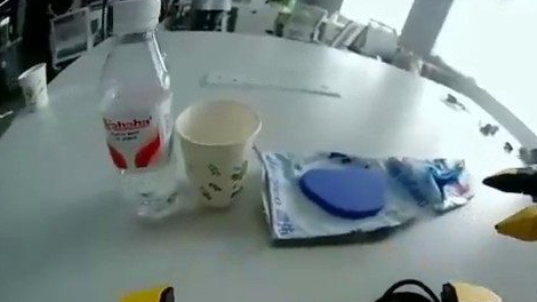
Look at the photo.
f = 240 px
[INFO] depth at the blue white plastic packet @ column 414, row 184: 0.298 m
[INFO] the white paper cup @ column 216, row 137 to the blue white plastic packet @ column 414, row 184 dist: 0.247 m
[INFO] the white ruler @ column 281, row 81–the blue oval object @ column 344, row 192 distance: 0.343 m
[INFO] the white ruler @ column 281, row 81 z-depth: 0.497 m
